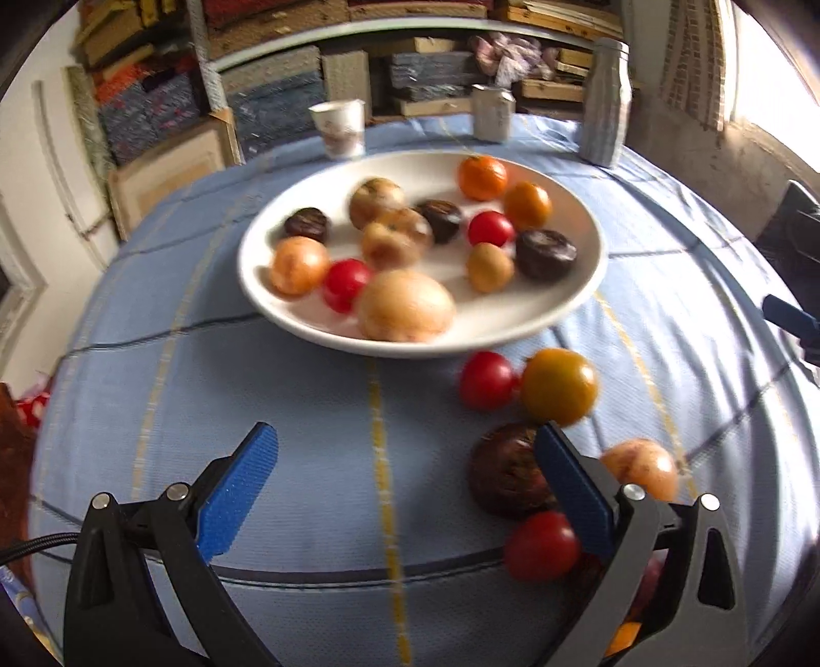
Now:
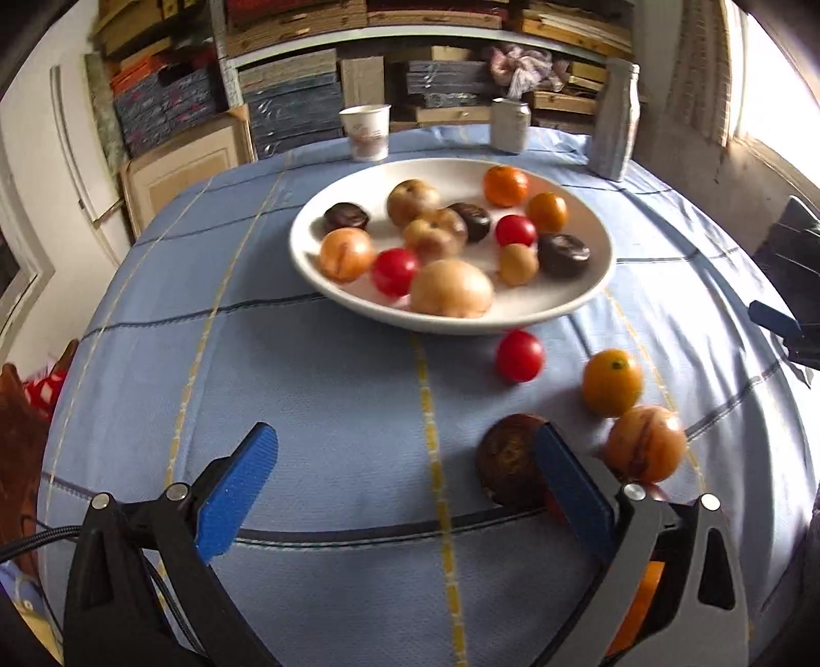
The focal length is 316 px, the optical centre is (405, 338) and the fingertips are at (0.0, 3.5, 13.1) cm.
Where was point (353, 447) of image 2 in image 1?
[300, 485]
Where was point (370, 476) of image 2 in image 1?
[317, 518]
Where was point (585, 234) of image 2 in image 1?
[570, 228]
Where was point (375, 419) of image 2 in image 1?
[323, 454]
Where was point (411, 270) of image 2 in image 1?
[360, 283]
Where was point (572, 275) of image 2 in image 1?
[555, 277]
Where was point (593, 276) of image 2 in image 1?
[580, 277]
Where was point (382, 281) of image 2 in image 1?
[330, 297]
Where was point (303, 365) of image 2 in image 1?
[253, 392]
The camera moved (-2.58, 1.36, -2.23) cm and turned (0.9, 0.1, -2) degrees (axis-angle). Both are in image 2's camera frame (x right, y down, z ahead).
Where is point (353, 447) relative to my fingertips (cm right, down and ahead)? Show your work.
Match in image 1: (300, 485)
Lens distortion: too large to triangulate
Estimated depth ≈ 15.1 cm
Right of the camera ≈ -2.6 cm
Down from the camera ≈ 5.5 cm
From the fingertips = (right, down, depth) - fingertips = (-2.6, 5.5, 15.1) - (0.0, 3.5, 13.1) = (-2.6, 2.0, 2.0) cm
Would the fingertips close on that exact spot? no
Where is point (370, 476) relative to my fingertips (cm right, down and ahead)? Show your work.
Match in image 1: (317, 518)
Lens distortion: too large to triangulate
Estimated depth ≈ 14.1 cm
Right of the camera ≈ -1.7 cm
Down from the camera ≈ 6.7 cm
From the fingertips = (right, down, depth) - fingertips = (-1.7, 6.7, 14.1) - (0.0, 3.5, 13.1) = (-1.7, 3.2, 1.0) cm
Would the fingertips close on that exact spot? no
